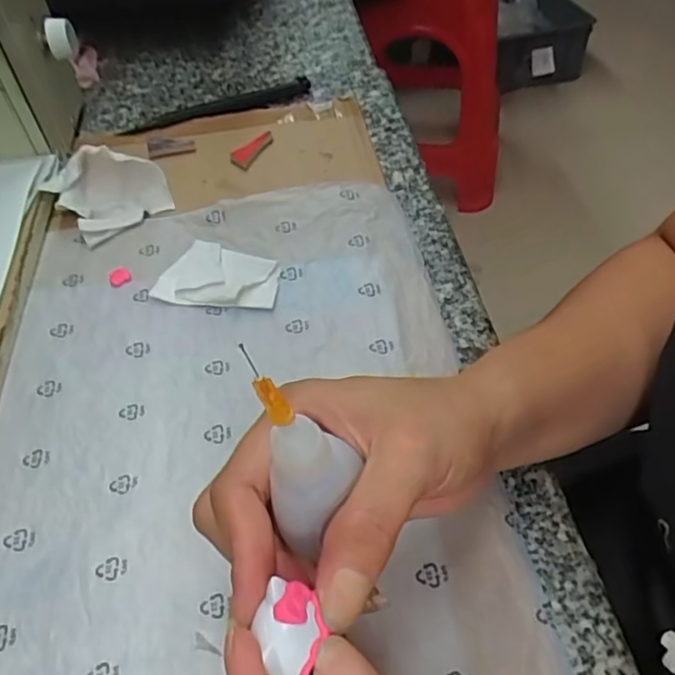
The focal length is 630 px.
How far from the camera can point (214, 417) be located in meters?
0.296

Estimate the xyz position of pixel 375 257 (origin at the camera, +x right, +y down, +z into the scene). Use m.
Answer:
(0.022, -0.045, 0.357)

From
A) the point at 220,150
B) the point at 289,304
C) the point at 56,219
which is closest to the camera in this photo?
the point at 289,304

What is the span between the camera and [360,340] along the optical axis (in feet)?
1.051

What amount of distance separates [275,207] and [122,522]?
0.204 metres

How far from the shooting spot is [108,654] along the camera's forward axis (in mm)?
230

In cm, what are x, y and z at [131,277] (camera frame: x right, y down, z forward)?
(-11.9, -3.5, 36.0)

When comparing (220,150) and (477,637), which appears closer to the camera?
(477,637)

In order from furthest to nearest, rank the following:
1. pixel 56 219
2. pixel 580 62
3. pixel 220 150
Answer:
pixel 580 62, pixel 220 150, pixel 56 219

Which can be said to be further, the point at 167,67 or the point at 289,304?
the point at 167,67

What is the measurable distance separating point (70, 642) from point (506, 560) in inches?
6.70

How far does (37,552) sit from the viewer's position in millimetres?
259

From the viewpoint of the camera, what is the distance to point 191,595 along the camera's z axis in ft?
0.792

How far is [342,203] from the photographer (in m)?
0.381

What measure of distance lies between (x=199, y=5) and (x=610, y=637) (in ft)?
1.950

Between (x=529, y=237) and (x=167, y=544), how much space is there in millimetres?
1747

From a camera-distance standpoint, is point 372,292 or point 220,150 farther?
point 220,150

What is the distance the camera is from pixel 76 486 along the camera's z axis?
0.909 feet

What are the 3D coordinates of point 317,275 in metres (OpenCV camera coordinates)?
(-0.011, -0.035, 0.351)

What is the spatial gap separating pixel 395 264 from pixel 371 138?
5.79 inches

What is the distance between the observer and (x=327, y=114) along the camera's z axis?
471mm

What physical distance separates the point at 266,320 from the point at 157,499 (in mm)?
107

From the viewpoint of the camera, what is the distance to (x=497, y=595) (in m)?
0.238
